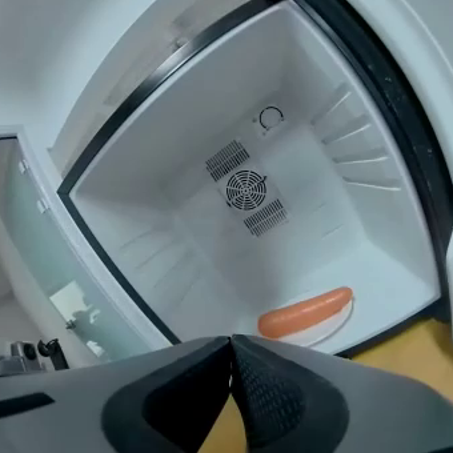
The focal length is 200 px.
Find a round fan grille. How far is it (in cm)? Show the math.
Position in the image: (245, 187)
Edge pixels: (246, 169), (246, 209)
Size in pixels = 209 - 169 = 40 px
Physical size ≈ 8.3 cm
Depth = focal length · physical size / size in pixels = 200 · 8.3 / 40 = 41.5 cm
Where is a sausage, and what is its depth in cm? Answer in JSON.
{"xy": [305, 315], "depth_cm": 32.0}
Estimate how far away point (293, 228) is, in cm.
42.5
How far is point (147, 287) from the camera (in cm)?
28.9
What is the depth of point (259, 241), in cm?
44.7
